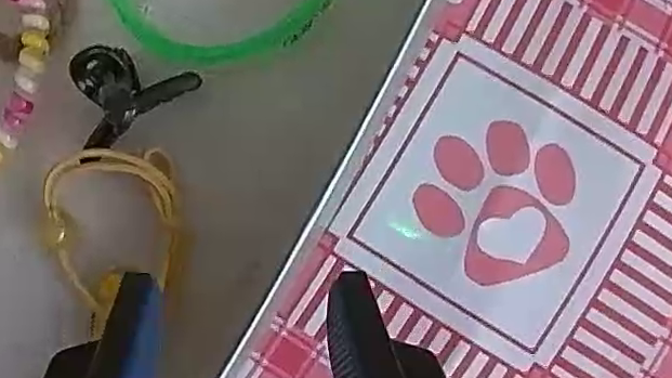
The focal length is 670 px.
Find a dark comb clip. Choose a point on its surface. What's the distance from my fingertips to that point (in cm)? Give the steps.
Where the fingertips would meet: at (245, 311), depth ≈ 12.9 cm
Dark comb clip: at (104, 75), depth ≈ 19.3 cm
Forward = object depth - fingertip depth = 19.3 - 12.9 = 6.4 cm
Right of the fingertips ≈ -4.1 cm
Down from the fingertips ≈ -5.2 cm
Distance = √(forward² + right² + down²) = √(6.4² + (-4.1)² + (-5.2)²) = 9.2 cm
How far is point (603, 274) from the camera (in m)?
0.17
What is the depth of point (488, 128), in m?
0.18
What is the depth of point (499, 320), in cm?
17.2
